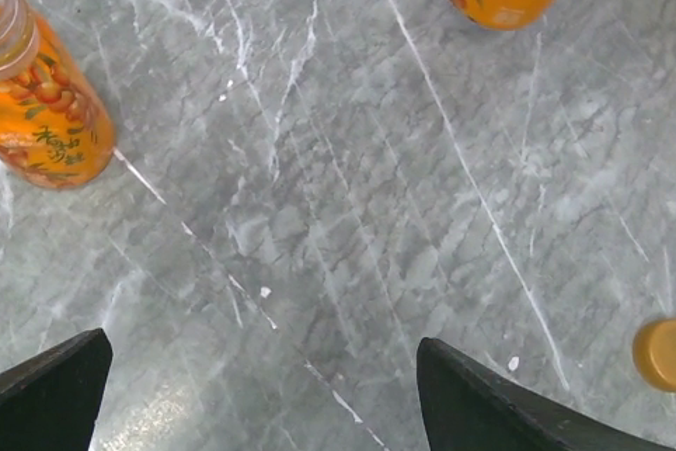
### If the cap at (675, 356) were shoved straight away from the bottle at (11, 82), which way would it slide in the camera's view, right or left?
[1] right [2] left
[1]

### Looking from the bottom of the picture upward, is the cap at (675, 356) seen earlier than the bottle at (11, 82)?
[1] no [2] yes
[2]

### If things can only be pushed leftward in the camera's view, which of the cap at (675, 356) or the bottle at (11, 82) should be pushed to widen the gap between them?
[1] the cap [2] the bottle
[2]

